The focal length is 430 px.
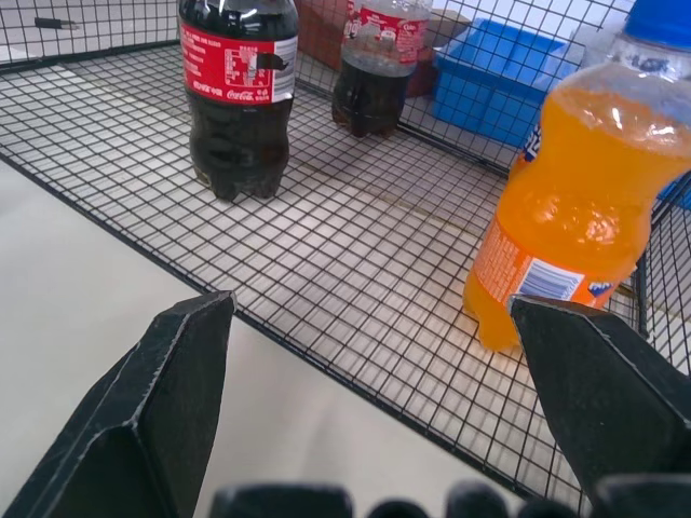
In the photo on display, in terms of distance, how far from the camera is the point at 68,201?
0.238 meters

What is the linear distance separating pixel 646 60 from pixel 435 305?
0.145 metres

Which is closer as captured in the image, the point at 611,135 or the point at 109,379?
the point at 109,379

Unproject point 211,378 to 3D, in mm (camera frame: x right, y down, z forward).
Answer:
(-25, 23, 83)

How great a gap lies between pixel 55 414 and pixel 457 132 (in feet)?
1.218

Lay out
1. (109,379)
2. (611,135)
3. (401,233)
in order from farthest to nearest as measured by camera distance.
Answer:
1. (401,233)
2. (611,135)
3. (109,379)

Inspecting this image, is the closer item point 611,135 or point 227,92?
point 611,135

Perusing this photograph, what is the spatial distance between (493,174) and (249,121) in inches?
8.79

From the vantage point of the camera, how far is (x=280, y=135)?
10.00 inches

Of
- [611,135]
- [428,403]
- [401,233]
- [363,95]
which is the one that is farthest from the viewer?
[363,95]

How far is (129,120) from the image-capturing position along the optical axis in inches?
12.46

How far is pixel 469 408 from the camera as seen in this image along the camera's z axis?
191mm

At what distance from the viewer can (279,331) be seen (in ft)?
0.660

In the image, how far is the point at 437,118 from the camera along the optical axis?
0.411 metres

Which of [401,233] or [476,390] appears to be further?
[401,233]

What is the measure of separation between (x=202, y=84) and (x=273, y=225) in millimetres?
87

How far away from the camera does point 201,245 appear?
0.235 metres

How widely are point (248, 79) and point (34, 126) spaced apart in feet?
0.568

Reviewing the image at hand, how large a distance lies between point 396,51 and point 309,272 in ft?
0.640

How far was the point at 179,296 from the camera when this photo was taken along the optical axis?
0.672ft

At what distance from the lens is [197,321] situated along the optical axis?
0.079 meters

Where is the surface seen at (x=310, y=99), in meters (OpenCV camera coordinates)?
(-0.029, -0.153, 0.411)

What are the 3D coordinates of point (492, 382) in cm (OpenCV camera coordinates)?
(7.3, 6.0, 20.5)
